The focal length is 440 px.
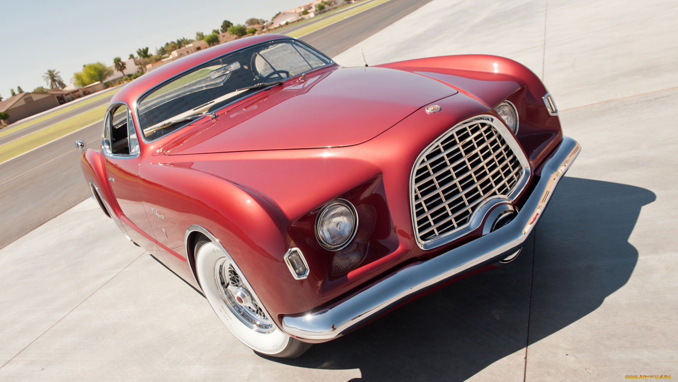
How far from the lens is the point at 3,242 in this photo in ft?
17.9

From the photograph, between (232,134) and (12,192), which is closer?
(232,134)

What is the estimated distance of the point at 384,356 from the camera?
2.19m

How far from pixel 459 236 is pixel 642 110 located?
3153 mm

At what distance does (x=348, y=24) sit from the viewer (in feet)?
83.3

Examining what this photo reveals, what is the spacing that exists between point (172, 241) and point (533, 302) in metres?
2.04

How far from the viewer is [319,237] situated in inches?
72.9

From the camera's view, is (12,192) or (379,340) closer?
(379,340)

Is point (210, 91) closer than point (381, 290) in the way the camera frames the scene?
No

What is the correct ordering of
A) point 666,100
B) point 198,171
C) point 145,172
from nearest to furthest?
point 198,171
point 145,172
point 666,100

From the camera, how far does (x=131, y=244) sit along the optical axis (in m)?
4.37

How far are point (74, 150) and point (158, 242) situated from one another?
10.6 meters

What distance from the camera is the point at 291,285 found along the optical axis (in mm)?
1823

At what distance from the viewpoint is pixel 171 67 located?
345 centimetres

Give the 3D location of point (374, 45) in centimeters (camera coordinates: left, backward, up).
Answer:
(-110, -1390, 455)

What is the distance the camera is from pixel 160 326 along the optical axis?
9.70 feet

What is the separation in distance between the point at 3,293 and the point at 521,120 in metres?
4.63

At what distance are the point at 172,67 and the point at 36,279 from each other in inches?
98.1

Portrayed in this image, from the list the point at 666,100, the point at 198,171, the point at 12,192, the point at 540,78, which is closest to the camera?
the point at 198,171

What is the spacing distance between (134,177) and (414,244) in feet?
6.48

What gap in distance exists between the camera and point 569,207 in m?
3.03

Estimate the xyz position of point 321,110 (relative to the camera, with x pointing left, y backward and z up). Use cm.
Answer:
(10, -245, 44)

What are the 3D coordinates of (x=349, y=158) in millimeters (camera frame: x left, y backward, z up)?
(-46, -1955, 141)
